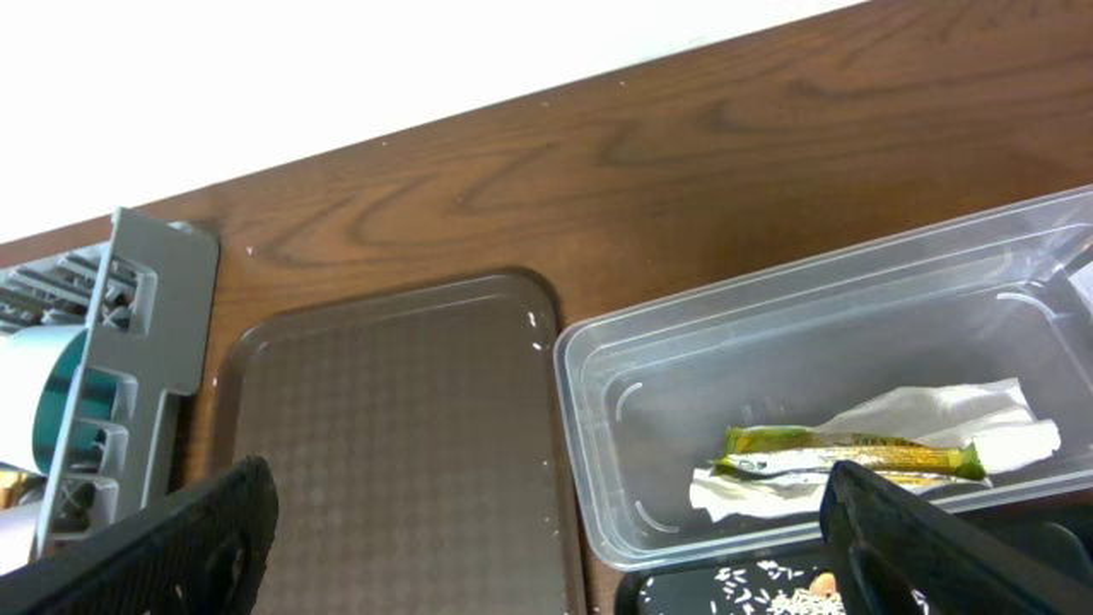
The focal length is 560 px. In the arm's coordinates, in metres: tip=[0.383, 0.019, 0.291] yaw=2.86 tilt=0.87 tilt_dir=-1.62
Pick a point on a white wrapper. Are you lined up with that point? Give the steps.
White wrapper: at (924, 419)
Going straight down, the gripper lands at: (663, 538)
Offset right in the image ≈ 0.155 m
Offset up in the image ≈ 0.062 m
Image right, in the arm's axes = (cos(yaw), sin(yaw)) = (cos(2.86), sin(2.86)) = (-0.961, 0.278)
Image up, in the arm's axes = (-sin(yaw), cos(yaw)) = (-0.278, -0.961)
Move = offset right × image right + offset up × image up = 0.155 × (-0.961, 0.278) + 0.062 × (-0.278, -0.961) = (-0.166, -0.016) m
New position = tip + move = (0.383, 0.019) + (-0.166, -0.016) = (0.217, 0.003) m
Distance to move = √((-0.166)² + (-0.016)²) = 0.167 m
Lined up (within 0.02 m)? 0.167 ≥ 0.02, so no
